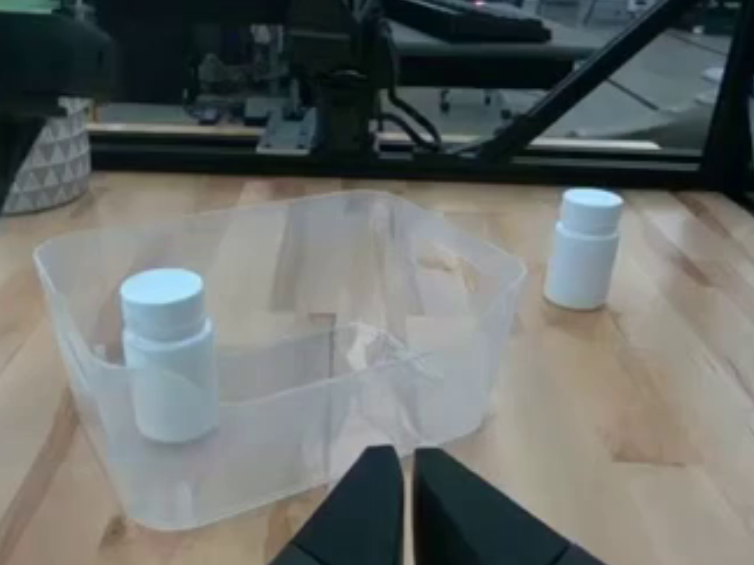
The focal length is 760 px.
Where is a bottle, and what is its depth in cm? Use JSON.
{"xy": [582, 255], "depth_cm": 47.7}
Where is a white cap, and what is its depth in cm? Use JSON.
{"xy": [162, 295], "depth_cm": 31.6}
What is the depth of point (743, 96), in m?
0.704
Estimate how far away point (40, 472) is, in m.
0.336
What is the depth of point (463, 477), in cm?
9.3
